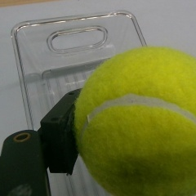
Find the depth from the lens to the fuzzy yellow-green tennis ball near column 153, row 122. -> 2 inches
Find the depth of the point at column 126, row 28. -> 7 inches
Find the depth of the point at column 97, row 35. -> 9 inches
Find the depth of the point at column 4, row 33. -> 9 inches
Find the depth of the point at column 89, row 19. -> 6 inches
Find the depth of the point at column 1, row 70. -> 9 inches
